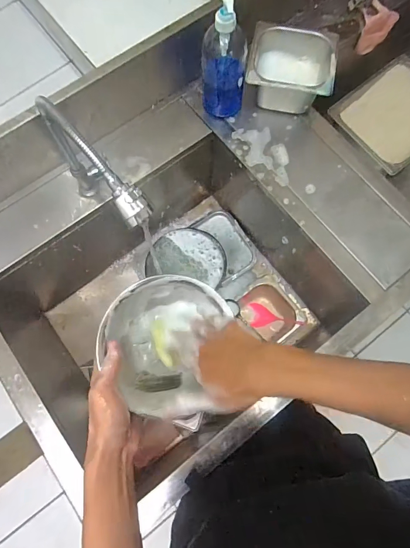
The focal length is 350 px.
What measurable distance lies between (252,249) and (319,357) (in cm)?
68.8

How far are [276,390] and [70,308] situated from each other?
2.628 ft

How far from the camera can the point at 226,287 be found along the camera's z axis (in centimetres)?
101.4

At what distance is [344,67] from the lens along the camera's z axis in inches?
38.79

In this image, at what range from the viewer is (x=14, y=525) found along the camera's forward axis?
4.474 ft

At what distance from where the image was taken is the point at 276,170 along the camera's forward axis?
0.772 metres

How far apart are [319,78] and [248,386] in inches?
29.71

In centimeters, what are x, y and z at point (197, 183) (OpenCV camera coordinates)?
(-2.4, -27.3, 105.2)

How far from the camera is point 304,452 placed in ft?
1.735

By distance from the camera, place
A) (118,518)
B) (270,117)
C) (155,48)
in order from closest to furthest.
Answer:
(118,518) → (155,48) → (270,117)

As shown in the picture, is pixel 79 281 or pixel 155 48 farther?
pixel 79 281

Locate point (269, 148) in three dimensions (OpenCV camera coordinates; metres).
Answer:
(0.148, -0.286, 0.792)

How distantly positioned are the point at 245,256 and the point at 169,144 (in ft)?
1.298

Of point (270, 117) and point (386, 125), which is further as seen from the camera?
point (386, 125)

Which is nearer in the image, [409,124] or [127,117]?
[127,117]

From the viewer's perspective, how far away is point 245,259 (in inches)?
40.47

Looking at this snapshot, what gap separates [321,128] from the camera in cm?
82.6

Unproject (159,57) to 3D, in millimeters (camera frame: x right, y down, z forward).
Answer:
(-101, -480, 769)

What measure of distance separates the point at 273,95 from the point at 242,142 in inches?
5.21

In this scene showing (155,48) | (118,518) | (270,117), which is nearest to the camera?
(118,518)

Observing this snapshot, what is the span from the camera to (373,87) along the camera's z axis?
1.064m

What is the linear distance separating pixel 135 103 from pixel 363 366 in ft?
2.386

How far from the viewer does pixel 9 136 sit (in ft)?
2.108
